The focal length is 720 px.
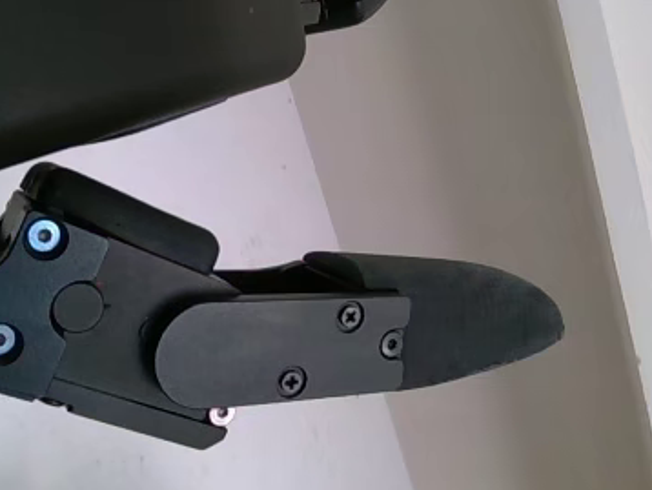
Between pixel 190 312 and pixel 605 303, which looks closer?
pixel 190 312

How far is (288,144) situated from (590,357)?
0.26 meters

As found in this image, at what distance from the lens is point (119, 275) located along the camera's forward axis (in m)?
0.08

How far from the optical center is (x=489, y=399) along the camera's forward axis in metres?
0.56

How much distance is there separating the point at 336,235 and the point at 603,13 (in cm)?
22.1

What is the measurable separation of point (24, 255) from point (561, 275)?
19.07 inches

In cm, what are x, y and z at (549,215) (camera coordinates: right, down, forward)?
(15.0, -2.0, 50.7)

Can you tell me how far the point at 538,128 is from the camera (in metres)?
0.49

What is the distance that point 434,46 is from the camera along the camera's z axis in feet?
1.63

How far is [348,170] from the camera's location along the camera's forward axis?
541 mm

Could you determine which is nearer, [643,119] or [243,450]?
[243,450]

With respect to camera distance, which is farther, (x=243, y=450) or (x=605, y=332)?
(x=605, y=332)

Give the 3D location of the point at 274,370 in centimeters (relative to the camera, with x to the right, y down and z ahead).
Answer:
(-0.7, 1.6, 9.1)

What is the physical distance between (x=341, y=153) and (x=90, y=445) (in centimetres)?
33.5

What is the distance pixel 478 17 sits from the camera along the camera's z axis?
483 millimetres

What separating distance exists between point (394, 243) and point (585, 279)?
13.3cm

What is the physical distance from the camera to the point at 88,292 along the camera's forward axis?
7.7 centimetres

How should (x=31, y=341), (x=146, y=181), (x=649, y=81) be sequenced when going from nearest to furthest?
(x=31, y=341) < (x=146, y=181) < (x=649, y=81)

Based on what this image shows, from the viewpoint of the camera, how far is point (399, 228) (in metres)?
0.54

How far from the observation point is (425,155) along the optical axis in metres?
0.52

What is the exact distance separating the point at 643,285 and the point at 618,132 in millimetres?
99

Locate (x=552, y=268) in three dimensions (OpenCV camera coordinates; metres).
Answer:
(0.155, 0.016, 0.517)

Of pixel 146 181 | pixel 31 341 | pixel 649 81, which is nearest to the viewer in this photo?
pixel 31 341
